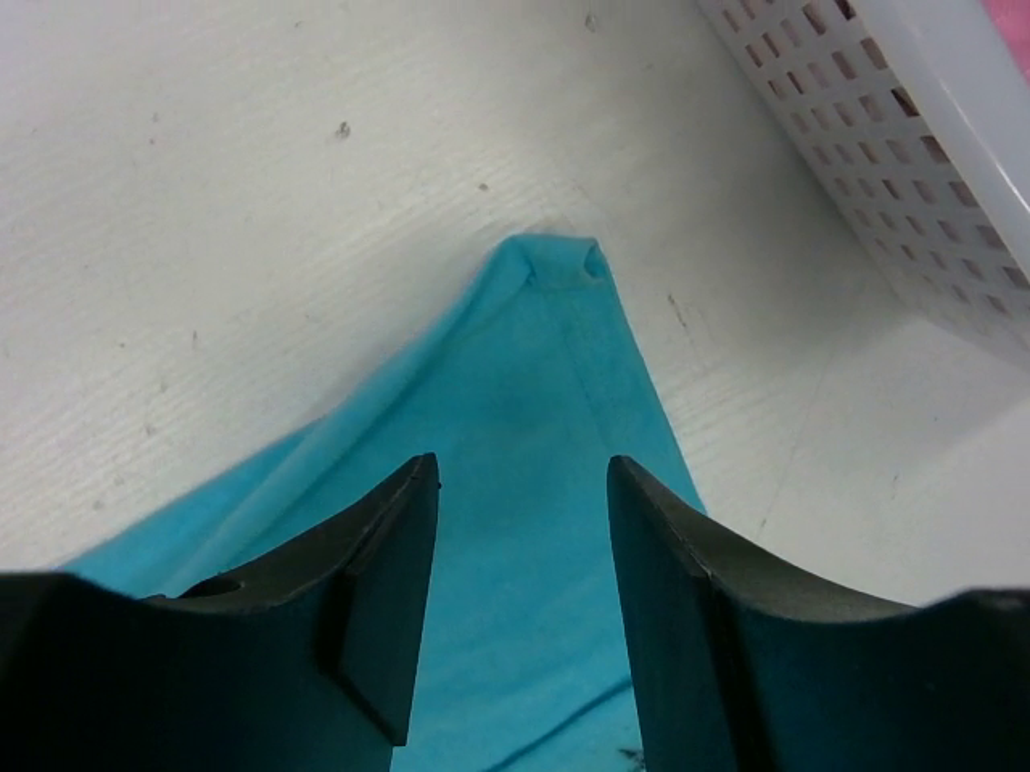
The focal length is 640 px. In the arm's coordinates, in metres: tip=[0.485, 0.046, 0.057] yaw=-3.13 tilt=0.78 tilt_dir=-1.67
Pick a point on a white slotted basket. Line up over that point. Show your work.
White slotted basket: pixel (828, 79)
Where the gripper would land: (507, 441)
Gap right in the picture ≈ 0.063 m
Gap up in the picture ≈ 0.087 m
Picture right, in the arm's axes = (cos(yaw), sin(yaw)) = (cos(-3.13), sin(-3.13)) = (-1.000, -0.012)
Picture up, in the arm's axes = (-sin(yaw), cos(yaw)) = (0.012, -1.000)
Move = gap right × picture right + gap up × picture up = 0.063 × (-1.000, -0.012) + 0.087 × (0.012, -1.000) = (-0.062, -0.088) m
New position = tip + move = (0.485, 0.046) + (-0.062, -0.088) = (0.423, -0.042) m
Distance to move = √((-0.062)² + (-0.088)²) = 0.108 m
Already lined up (within 0.02 m)? 0.108 ≥ 0.02, so no
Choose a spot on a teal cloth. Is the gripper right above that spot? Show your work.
Teal cloth: pixel (527, 386)
Where the gripper would land: (507, 441)
Gap right in the picture ≈ 0.005 m
Gap up in the picture ≈ 0.017 m
Picture right, in the arm's axes = (cos(yaw), sin(yaw)) = (cos(-3.13), sin(-3.13)) = (-1.000, -0.012)
Picture up, in the arm's axes = (-sin(yaw), cos(yaw)) = (0.012, -1.000)
Move = gap right × picture right + gap up × picture up = 0.005 × (-1.000, -0.012) + 0.017 × (0.012, -1.000) = (-0.005, -0.017) m
New position = tip + move = (0.485, 0.046) + (-0.005, -0.017) = (0.480, 0.029) m
Distance to move = √((-0.005)² + (-0.017)²) = 0.018 m
Lined up (within 0.02 m)? 0.018 < 0.02, so yes
